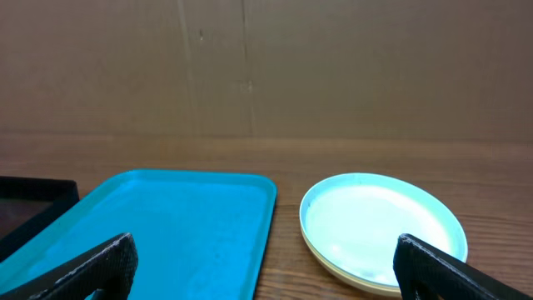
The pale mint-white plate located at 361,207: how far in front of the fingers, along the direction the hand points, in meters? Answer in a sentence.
The forward distance from the fingertips along the gripper's axis to the pale mint-white plate located at 361,207 is 0.238 meters.
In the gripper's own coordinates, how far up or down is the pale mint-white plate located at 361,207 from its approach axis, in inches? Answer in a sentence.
The up/down move of the end effector in its own frame that lines it up with the pale mint-white plate located at 361,207 is 6.3 inches down.
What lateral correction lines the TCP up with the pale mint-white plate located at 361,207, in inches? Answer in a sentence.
Seen from the wrist camera, the pale mint-white plate located at 361,207 is offset from the fingertips by 5.3 inches to the right.
